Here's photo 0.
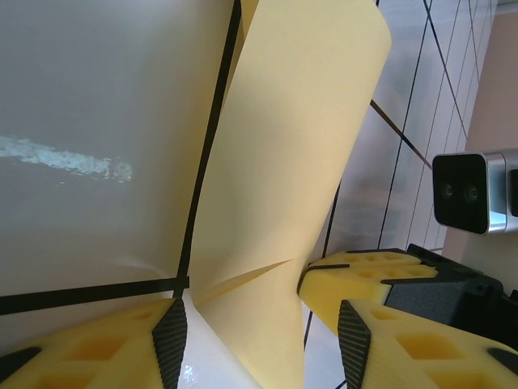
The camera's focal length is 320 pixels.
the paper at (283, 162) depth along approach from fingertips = 0.04 m
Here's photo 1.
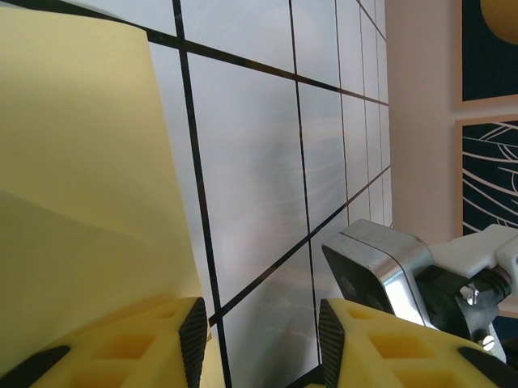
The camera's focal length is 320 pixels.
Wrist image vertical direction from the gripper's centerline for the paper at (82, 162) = up
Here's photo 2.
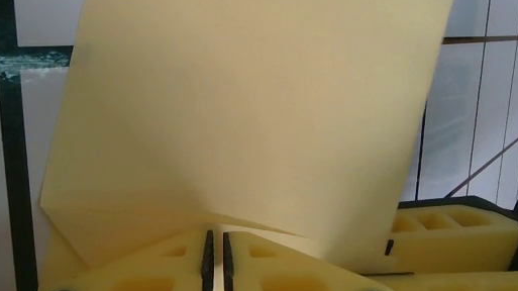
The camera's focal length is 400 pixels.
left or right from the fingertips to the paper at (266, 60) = right
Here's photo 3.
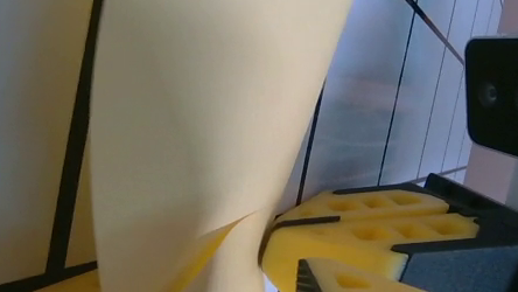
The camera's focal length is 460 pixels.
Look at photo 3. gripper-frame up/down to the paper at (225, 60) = up by 0.04 m
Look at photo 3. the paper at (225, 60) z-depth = 0.10 m
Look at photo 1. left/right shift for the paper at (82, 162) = left by 0.04 m
